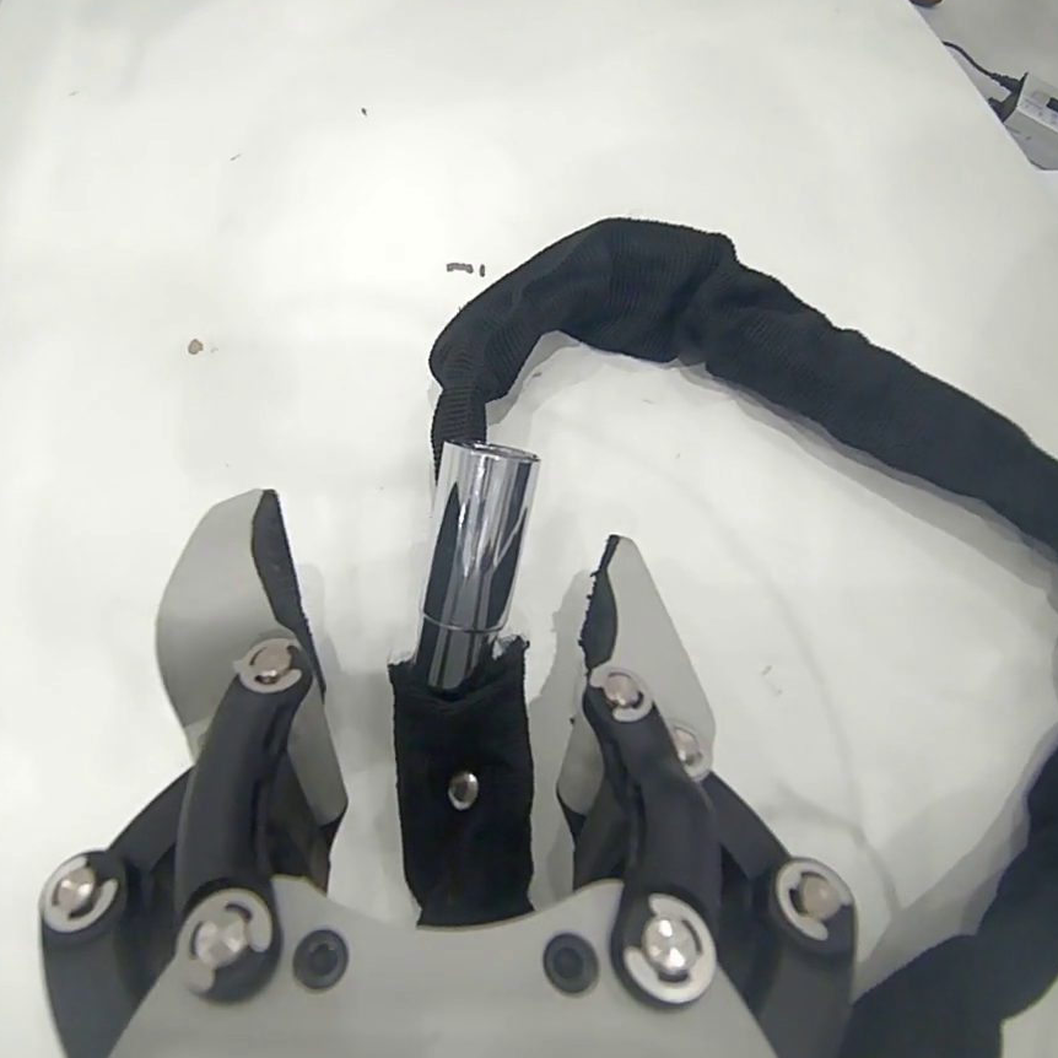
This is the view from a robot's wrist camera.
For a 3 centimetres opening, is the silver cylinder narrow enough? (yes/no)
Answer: Yes.
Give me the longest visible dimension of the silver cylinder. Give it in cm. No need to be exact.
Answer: around 5 centimetres
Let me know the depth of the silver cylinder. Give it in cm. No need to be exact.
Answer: The camera is 11 centimetres from the silver cylinder.
